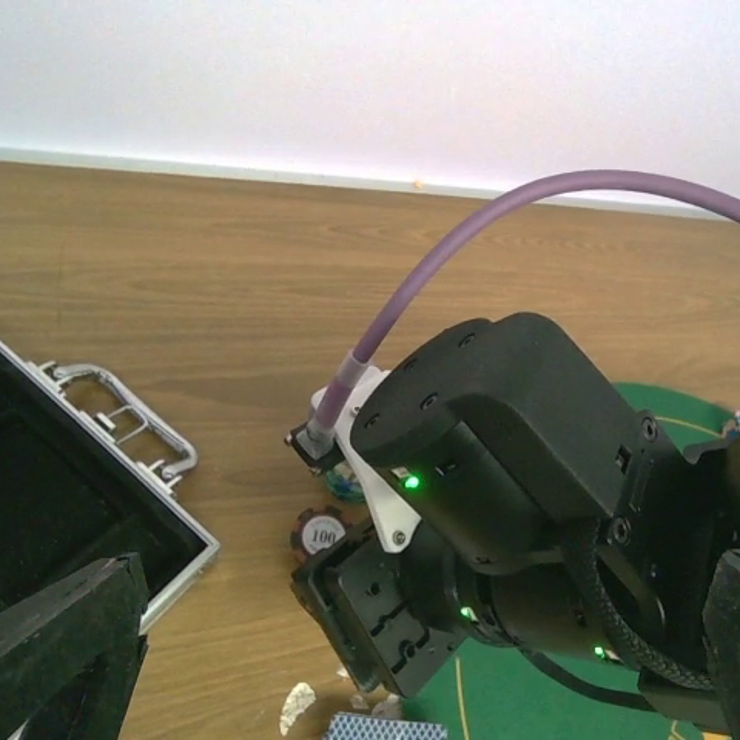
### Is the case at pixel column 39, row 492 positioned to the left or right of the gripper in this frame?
I'm going with left.

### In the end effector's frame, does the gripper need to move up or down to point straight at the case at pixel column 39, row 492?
Move the gripper down.

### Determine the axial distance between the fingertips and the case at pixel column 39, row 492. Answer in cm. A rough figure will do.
Close to 21 cm.

